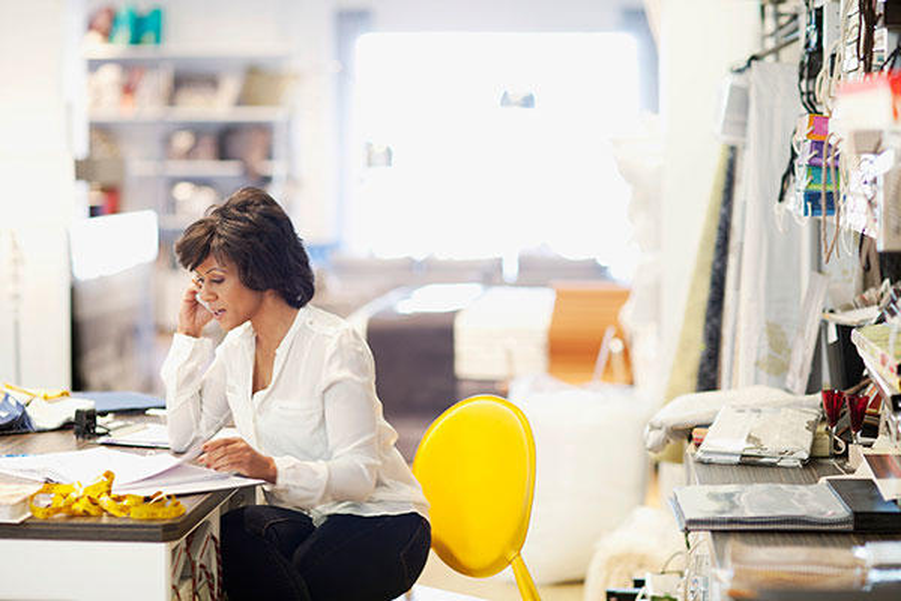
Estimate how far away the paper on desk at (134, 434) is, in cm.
351.3
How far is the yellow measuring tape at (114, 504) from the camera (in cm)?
295.8
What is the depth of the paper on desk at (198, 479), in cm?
311.1
